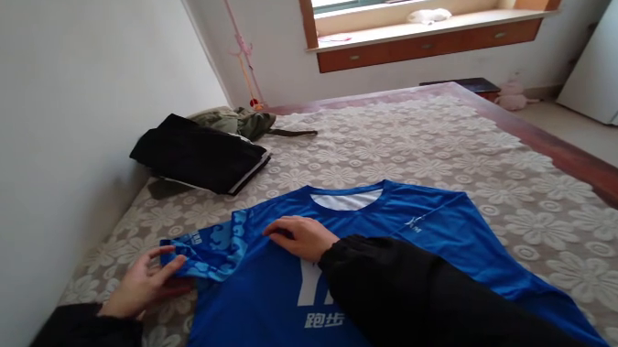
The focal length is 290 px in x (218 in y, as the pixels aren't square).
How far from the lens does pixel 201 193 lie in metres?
0.674

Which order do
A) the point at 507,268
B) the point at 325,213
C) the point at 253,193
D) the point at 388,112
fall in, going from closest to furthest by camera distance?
the point at 507,268
the point at 325,213
the point at 253,193
the point at 388,112

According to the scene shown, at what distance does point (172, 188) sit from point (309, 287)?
1.521 feet

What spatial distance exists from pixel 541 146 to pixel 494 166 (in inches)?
6.10

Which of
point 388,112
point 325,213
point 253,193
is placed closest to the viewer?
point 325,213

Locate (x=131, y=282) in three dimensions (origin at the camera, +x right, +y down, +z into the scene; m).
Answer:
(-0.248, 0.201, 0.399)

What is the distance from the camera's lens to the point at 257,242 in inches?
20.71

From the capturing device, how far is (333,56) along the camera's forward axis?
1.906m

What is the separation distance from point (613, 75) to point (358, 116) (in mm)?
1975

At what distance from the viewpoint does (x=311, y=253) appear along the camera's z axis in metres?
0.442

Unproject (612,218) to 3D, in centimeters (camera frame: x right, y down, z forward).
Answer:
(48.8, 9.5, 50.0)

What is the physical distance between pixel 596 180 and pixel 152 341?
83.3 centimetres

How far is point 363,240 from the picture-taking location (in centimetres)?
44.0

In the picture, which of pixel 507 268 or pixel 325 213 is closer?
pixel 507 268

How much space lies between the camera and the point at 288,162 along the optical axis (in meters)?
0.731

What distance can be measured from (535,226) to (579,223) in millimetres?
67

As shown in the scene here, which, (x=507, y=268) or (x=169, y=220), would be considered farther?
(x=169, y=220)

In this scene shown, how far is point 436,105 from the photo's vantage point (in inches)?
35.78

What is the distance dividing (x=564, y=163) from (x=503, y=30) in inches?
77.65

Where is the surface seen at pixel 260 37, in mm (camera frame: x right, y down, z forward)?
(-292, -1073, 1611)

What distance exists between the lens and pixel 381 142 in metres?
0.751

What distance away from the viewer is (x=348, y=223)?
539 millimetres

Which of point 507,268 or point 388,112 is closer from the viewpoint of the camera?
point 507,268
